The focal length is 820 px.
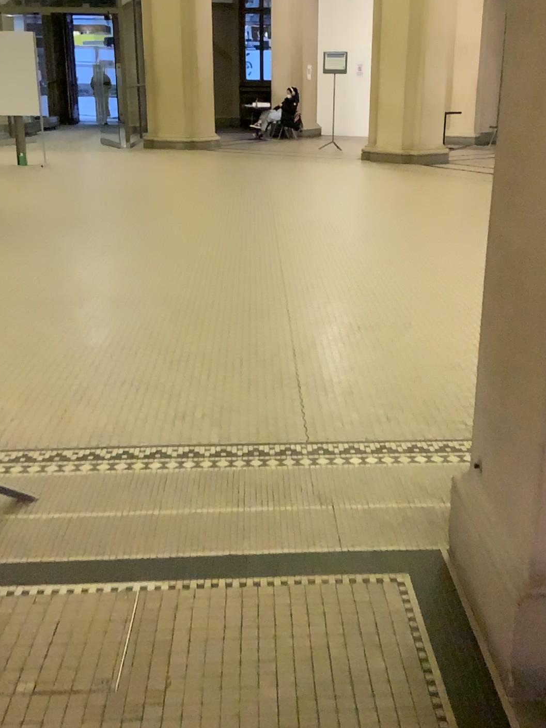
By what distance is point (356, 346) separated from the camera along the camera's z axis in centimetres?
432

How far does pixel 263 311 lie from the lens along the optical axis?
4.90 m

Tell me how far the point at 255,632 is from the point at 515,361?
0.96m

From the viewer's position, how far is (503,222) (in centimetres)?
200

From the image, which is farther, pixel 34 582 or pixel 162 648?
pixel 34 582

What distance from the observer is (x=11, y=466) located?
10.1 ft

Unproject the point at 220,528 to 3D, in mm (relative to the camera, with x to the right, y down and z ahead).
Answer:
(-166, 524, 2666)

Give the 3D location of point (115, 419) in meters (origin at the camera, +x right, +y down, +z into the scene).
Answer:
(-0.65, 0.23, 3.48)

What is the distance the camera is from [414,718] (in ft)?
6.15

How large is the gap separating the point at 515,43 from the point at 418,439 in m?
1.74

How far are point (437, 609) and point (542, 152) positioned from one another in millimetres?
1250

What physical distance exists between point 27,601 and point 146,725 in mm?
599

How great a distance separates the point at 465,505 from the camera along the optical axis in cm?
236

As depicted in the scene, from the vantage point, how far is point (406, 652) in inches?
82.0

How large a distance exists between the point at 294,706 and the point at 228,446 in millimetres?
1417

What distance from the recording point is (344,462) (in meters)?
3.09

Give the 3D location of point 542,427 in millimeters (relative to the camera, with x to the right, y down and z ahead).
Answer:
(587, 139, 1782)

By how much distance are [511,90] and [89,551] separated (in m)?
1.76

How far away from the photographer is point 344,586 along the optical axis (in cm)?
236
